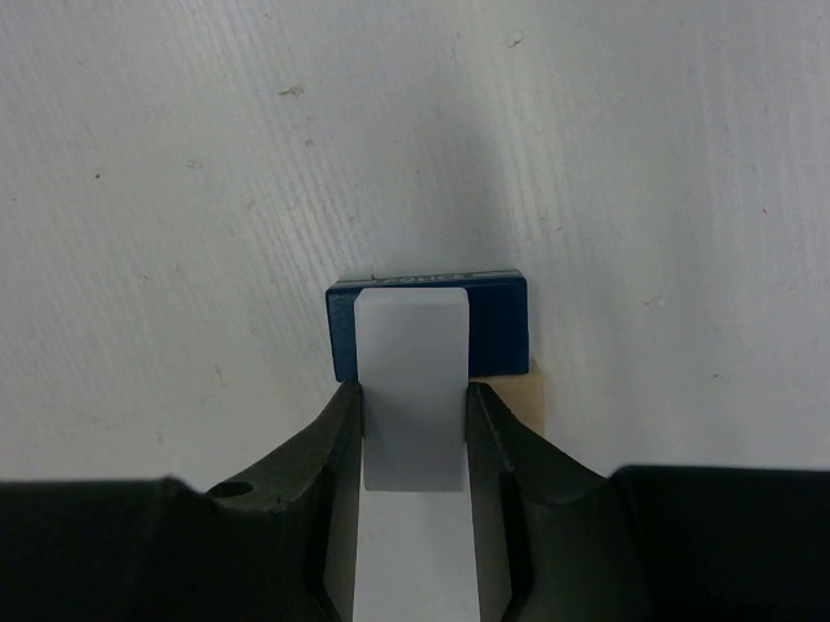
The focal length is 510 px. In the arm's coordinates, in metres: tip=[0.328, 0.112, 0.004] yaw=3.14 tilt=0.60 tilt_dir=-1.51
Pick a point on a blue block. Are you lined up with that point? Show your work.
Blue block: at (497, 294)
Where the gripper would land, going straight down: (420, 380)
Error right in the image ≈ 0.021 m
Error up in the image ≈ 0.025 m
Image right, in the arm's axes = (cos(yaw), sin(yaw)) = (cos(3.14), sin(3.14)) = (-1.000, 0.002)
Image up, in the arm's axes = (-sin(yaw), cos(yaw)) = (-0.002, -1.000)
Move = error right × image right + error up × image up = 0.021 × (-1.000, 0.002) + 0.025 × (-0.002, -1.000) = (-0.021, -0.025) m
New position = tip + move = (0.328, 0.112) + (-0.021, -0.025) = (0.307, 0.087) m
Distance to move = √((-0.021)² + (-0.025)²) = 0.033 m
Lined up (within 0.02 m)? 0.033 ≥ 0.02, so no
